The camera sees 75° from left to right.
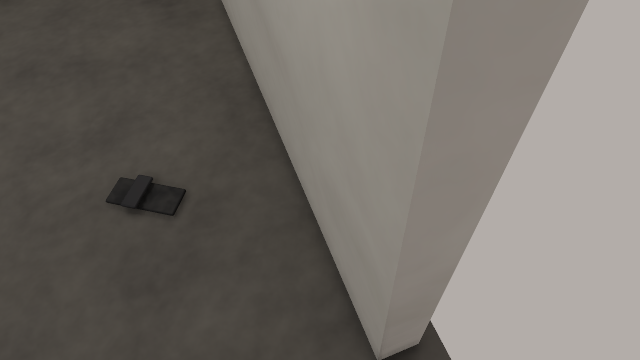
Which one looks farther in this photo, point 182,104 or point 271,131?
point 182,104

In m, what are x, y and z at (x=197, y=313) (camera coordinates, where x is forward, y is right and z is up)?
(1.008, -0.295, -0.322)

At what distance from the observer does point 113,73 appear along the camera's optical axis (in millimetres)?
1548

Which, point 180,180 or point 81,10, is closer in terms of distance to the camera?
point 180,180

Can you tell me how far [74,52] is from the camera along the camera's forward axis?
5.374 ft

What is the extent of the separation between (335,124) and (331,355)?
0.598 meters

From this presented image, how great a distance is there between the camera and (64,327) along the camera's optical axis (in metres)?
1.010

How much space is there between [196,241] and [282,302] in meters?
0.296

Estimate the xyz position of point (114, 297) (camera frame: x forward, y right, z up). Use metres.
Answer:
(1.045, -0.514, -0.294)

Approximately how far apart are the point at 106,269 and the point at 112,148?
426 mm

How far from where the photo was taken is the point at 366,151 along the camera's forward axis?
460 mm

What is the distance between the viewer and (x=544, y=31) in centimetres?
26.3

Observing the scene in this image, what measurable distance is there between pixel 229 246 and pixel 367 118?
0.782 meters

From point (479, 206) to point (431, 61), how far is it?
235 mm

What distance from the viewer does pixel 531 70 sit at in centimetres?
29.0

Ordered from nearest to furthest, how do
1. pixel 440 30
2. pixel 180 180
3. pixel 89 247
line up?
1. pixel 440 30
2. pixel 89 247
3. pixel 180 180

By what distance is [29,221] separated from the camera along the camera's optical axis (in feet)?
3.918

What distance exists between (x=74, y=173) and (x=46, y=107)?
36.0cm

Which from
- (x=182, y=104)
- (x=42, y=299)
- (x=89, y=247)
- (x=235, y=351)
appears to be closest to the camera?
(x=235, y=351)

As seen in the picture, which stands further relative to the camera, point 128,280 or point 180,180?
point 180,180

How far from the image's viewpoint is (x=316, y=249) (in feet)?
3.554

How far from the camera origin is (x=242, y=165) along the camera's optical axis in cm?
125.9

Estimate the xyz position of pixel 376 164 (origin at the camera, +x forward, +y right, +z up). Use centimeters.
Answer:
(44.1, 6.0, 1.6)
